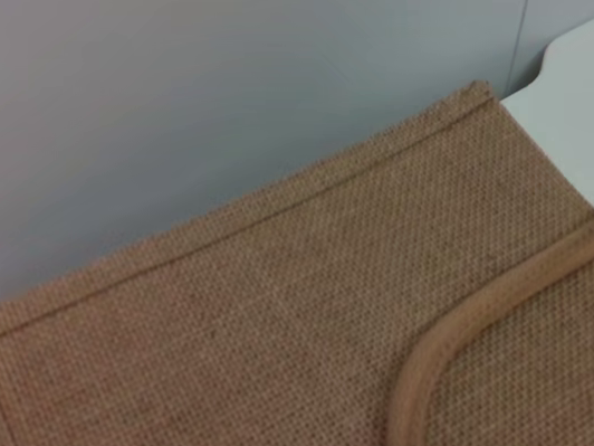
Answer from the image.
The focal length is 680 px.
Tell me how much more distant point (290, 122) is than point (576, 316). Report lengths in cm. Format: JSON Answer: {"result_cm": 8.2}
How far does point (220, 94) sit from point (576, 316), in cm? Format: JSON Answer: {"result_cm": 17.3}
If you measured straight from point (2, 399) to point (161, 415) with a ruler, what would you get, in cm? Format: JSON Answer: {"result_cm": 5.4}
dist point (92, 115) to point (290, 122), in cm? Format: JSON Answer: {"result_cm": 10.5}
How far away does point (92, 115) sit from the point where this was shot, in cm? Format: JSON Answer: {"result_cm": 26.9}
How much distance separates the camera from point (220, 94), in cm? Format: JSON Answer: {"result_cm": 30.3}
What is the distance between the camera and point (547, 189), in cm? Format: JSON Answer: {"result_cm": 28.9}
